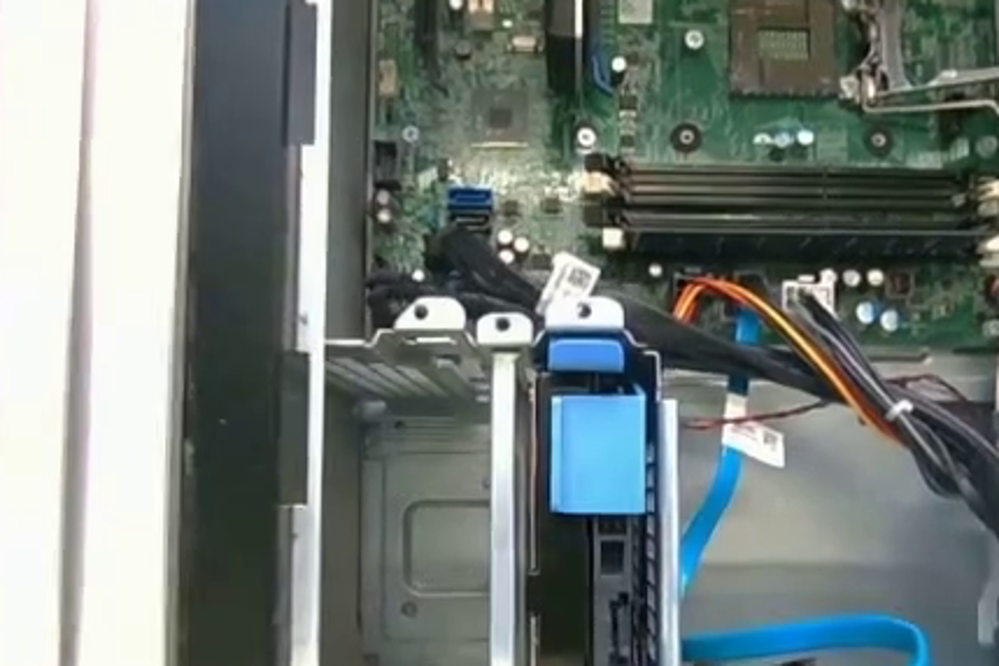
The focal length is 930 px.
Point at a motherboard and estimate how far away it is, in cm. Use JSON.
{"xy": [741, 52], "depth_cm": 35.7}
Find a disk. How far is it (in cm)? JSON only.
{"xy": [597, 543], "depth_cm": 20.8}
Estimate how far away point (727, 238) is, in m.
0.328
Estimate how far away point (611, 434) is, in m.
0.205
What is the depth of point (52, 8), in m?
0.368
